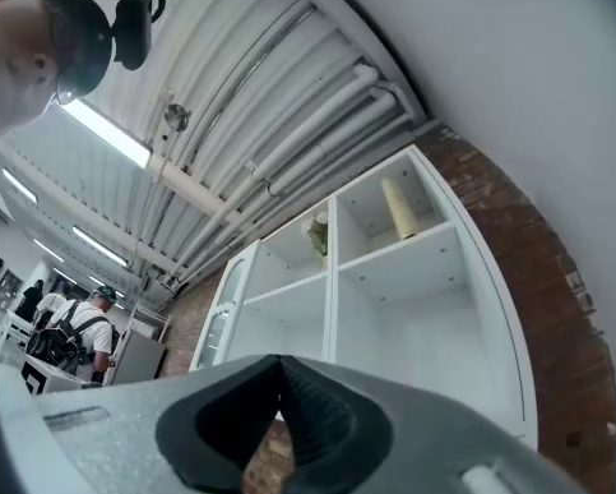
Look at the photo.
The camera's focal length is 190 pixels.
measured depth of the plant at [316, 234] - 0.7 meters
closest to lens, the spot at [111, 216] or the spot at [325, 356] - The spot at [325, 356]
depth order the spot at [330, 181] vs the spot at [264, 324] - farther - The spot at [330, 181]
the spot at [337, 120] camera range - 1.3 meters
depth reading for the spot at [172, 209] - 2.2 meters
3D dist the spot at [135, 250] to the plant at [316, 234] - 3.7 meters
